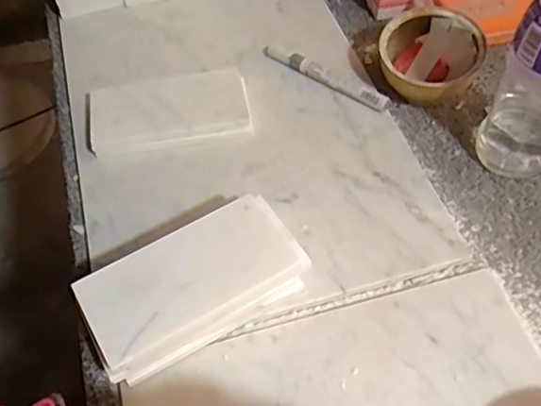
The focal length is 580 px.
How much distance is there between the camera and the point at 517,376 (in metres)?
0.424

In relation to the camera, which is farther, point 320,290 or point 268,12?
point 268,12

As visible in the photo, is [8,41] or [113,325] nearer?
[113,325]

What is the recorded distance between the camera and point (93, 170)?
54.3cm

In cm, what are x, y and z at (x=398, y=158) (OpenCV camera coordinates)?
(11.9, -4.2, 53.9)

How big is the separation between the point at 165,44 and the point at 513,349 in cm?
45.4

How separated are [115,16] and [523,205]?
49.9cm

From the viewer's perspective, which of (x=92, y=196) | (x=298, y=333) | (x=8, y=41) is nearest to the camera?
(x=298, y=333)

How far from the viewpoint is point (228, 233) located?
437mm

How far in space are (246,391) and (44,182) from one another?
4.491 ft

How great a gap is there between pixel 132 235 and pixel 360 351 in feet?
0.728

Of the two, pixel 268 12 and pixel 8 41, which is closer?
pixel 268 12

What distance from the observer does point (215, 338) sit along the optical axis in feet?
1.445

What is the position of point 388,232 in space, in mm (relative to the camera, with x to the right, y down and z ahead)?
(101, 25, 496)

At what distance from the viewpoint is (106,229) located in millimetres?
513

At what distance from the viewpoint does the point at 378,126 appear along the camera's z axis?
56.6cm

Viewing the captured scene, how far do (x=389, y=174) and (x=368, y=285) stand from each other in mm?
116

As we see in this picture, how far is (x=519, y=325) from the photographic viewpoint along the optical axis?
0.448 metres

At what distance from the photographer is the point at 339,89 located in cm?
59.4

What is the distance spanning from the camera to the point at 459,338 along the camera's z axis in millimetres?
441

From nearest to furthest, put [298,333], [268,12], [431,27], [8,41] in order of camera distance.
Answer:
[298,333]
[431,27]
[268,12]
[8,41]

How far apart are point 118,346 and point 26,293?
1183mm

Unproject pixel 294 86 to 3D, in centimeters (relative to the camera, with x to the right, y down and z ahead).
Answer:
(2.4, -12.1, 60.3)
